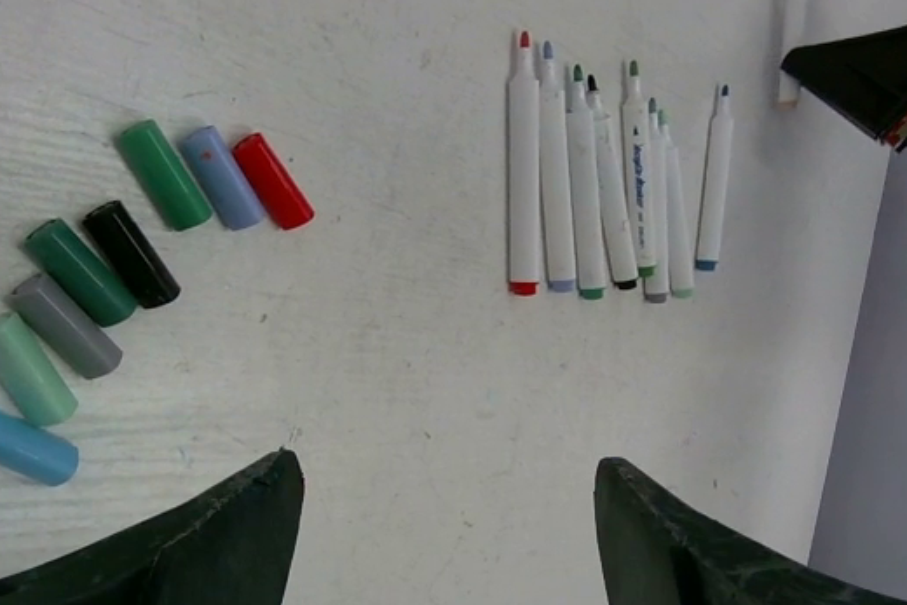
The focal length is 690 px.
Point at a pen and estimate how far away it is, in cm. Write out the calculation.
Pixel: (613, 196)
Endpoints: (593, 77), (626, 290)
Apparent size = √((626 - 593)² + (290 - 77)²) = 216 px
True size ≈ 11.0 cm
Distance = focal length · true size / apparent size = 690 · 11.0 / 216 = 35.1 cm
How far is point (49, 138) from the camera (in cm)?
18.1
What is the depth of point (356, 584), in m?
0.288
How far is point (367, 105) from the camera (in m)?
0.247
